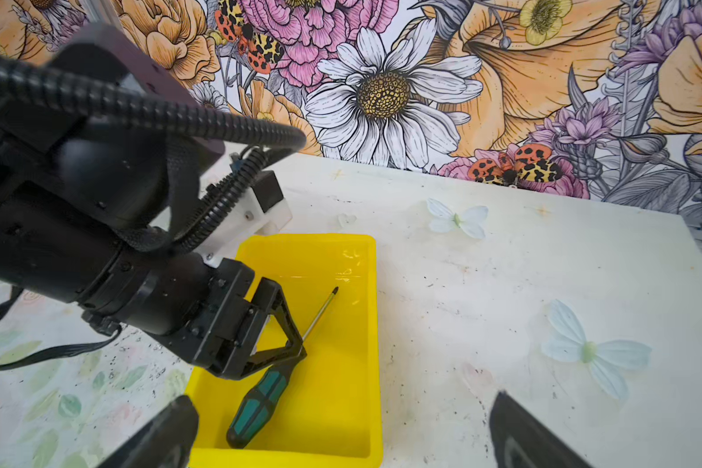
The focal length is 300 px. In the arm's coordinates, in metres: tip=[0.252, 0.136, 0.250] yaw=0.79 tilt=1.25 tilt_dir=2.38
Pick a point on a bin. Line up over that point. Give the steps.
Bin: pixel (338, 373)
Where the gripper would land: below the picture
Error right in the picture ≈ -0.016 m
Error up in the picture ≈ 0.109 m
Picture right, in the arm's axes = (cos(yaw), sin(yaw)) = (cos(0.79), sin(0.79)) = (0.704, 0.710)
Picture up, in the arm's axes = (-sin(yaw), cos(yaw)) = (-0.710, 0.704)
Move = error right × picture right + error up × picture up = -0.016 × (0.704, 0.710) + 0.109 × (-0.710, 0.704) = (-0.089, 0.065) m
Goal = tip + move = (0.252, 0.136) + (-0.089, 0.065) = (0.163, 0.201) m
Length of the move = √((-0.089)² + 0.065²) = 0.110 m
Lined up to begin with (within 0.02 m)? 0.110 ≥ 0.02, so no
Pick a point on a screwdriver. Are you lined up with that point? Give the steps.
Screwdriver: pixel (264, 401)
Where the gripper would land: below the picture
Error right in the picture ≈ -0.087 m
Error up in the picture ≈ 0.071 m
Picture right, in the arm's axes = (cos(yaw), sin(yaw)) = (cos(0.79), sin(0.79)) = (0.704, 0.710)
Picture up, in the arm's axes = (-sin(yaw), cos(yaw)) = (-0.710, 0.704)
Move = error right × picture right + error up × picture up = -0.087 × (0.704, 0.710) + 0.071 × (-0.710, 0.704) = (-0.112, -0.012) m
Goal = tip + move = (0.252, 0.136) + (-0.112, -0.012) = (0.140, 0.124) m
Length of the move = √((-0.112)² + (-0.012)²) = 0.113 m
Lined up (within 0.02 m)? 0.113 ≥ 0.02, so no
